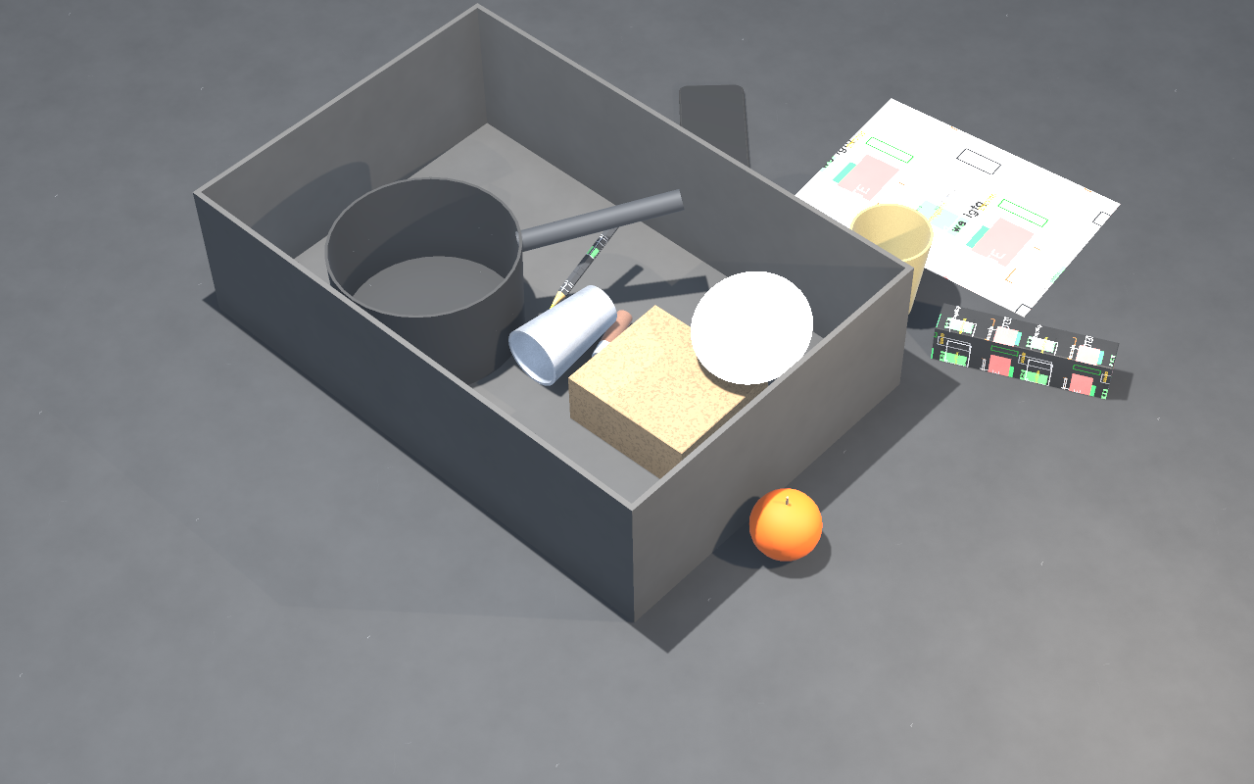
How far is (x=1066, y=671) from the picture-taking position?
6.451 feet

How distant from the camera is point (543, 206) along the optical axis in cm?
237.2

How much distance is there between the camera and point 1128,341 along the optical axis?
223.2 cm

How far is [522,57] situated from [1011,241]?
1.858 ft

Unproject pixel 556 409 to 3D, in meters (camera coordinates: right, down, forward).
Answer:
(-0.071, 0.017, 2.179)

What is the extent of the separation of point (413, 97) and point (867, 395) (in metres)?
0.60

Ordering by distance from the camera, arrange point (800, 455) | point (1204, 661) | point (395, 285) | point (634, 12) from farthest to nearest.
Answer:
point (634, 12) → point (395, 285) → point (800, 455) → point (1204, 661)

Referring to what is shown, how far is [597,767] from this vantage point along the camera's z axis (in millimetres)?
1907

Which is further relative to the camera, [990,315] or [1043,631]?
[990,315]

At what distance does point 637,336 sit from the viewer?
2.16 m

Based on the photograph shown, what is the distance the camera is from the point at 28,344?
7.386ft

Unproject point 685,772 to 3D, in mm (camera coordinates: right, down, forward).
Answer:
(52, 337, 1903)

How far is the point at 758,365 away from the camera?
2123 mm

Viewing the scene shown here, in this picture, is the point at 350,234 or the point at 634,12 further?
the point at 634,12

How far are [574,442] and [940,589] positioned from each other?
15.49 inches

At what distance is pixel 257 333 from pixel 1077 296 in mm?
865

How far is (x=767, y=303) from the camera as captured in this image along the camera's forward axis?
214.3 centimetres
